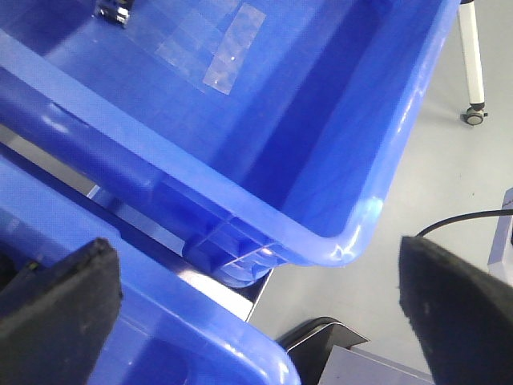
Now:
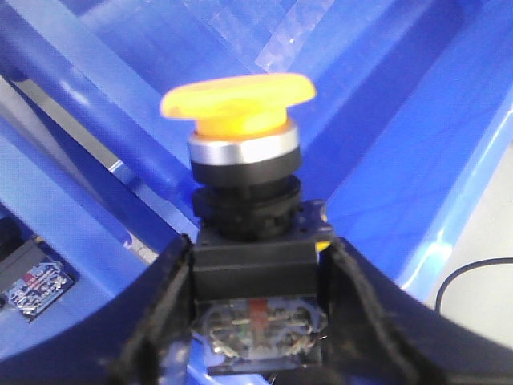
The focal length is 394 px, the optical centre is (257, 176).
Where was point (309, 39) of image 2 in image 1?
[247, 55]
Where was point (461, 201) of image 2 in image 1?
[384, 164]
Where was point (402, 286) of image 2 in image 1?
[349, 236]
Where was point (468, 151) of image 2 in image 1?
[385, 125]
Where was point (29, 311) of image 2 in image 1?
hidden
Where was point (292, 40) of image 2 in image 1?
[233, 58]
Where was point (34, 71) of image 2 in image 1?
[17, 113]
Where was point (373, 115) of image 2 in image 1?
[315, 113]
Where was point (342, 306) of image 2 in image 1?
on the gripper
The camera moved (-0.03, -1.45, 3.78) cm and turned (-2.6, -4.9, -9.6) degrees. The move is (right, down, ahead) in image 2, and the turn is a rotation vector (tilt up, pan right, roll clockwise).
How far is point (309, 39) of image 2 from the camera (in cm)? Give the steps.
Same point in image 1: (247, 55)
Lens distortion: small
Without the rotation = (247, 55) rotated by (2.6, 4.9, 9.6) degrees = (303, 38)
Parallax in x = 303 - 309 = -6 px, too small to triangulate
Estimated depth ≈ 39.0 cm
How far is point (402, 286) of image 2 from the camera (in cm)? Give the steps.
Same point in image 1: (349, 236)
Lens distortion: small
Without the rotation = (349, 236) rotated by (2.6, 4.9, 9.6) degrees = (374, 237)
Parallax in y = 237 - 286 = -49 px
Pixels from centre = 237 - 176 = 61 px
Depth = (focal length * move down - pixels from centre * move ahead) / parallax = (394 * (-1.45) - 61 * 3.78) / (-49) = (-571.3 - 230.58) / (-49) = -801.88 / (-49) = 16.4 cm
